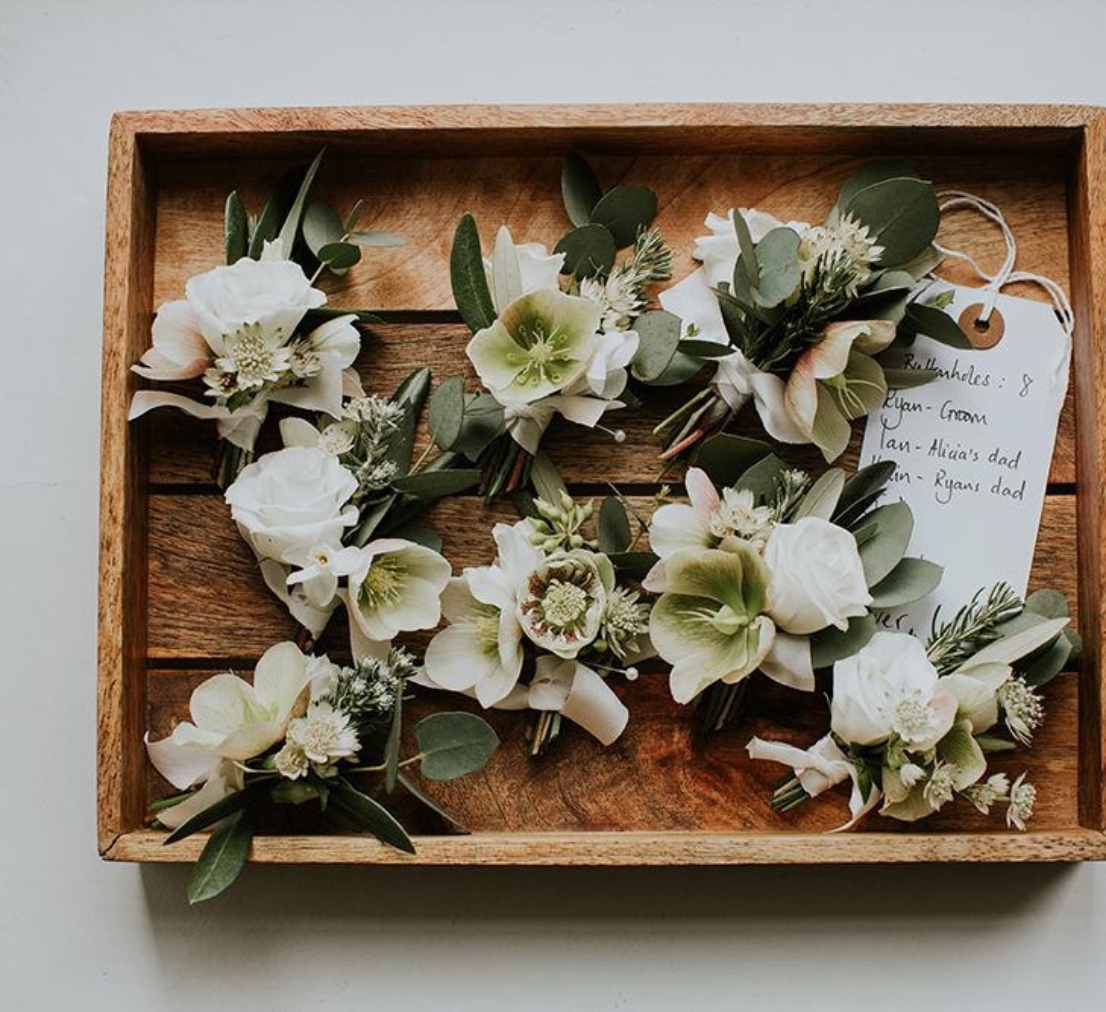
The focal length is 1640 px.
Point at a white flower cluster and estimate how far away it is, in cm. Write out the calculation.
Position in the image: (920, 730)
Edges: (756, 757), (1035, 694)
Apparent size = sqrt((1035 - 756)^2 + (757 - 694)^2) = 286 px
Real size: about 10.1 cm
Depth = focal length * real size / apparent size = 1640 * 10.1 / 286 = 57.9 cm
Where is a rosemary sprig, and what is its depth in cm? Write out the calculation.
Position in the image: (971, 627)
Edges: (930, 660), (1012, 592)
Apparent size = sqrt((1012 - 930)^2 + (660 - 592)^2) = 107 px
Real size: about 3.8 cm
Depth = focal length * real size / apparent size = 1640 * 3.8 / 107 = 58.2 cm
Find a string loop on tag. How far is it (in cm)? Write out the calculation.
Position in the image: (1008, 260)
Edges: (941, 193), (1068, 336)
Apparent size = sqrt((1068 - 941)^2 + (336 - 193)^2) = 191 px
Real size: about 7.1 cm
Depth = focal length * real size / apparent size = 1640 * 7.1 / 191 = 61.0 cm
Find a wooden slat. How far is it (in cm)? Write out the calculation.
Position in the image: (248, 616)
Edges: (157, 586), (1074, 540)
Apparent size = sqrt((1074 - 157)^2 + (586 - 540)^2) = 918 px
Real size: about 33.9 cm
Depth = focal length * real size / apparent size = 1640 * 33.9 / 918 = 60.6 cm
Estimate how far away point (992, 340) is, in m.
0.605
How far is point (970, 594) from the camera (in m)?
0.599
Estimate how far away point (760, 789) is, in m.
0.599
